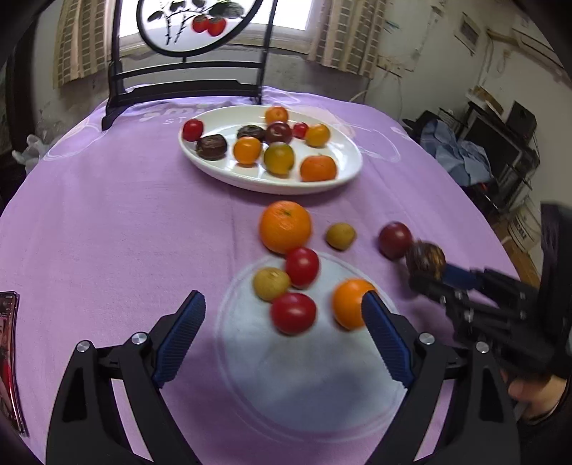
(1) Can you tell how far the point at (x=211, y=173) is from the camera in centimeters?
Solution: 20.9
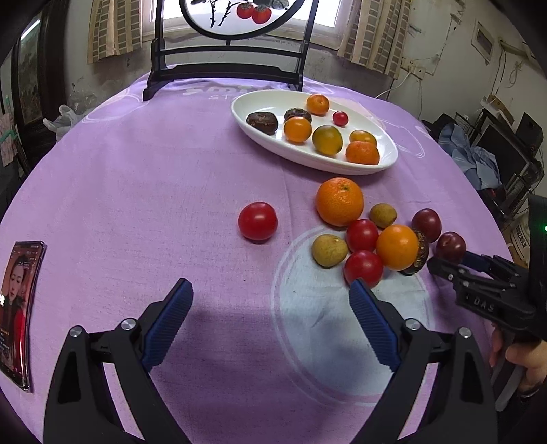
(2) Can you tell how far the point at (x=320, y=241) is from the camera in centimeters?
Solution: 15.7
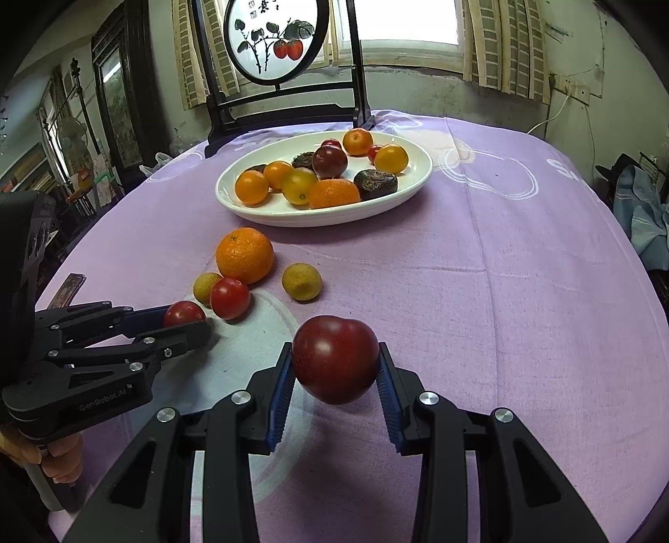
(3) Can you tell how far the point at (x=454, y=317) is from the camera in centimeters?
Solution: 15.9
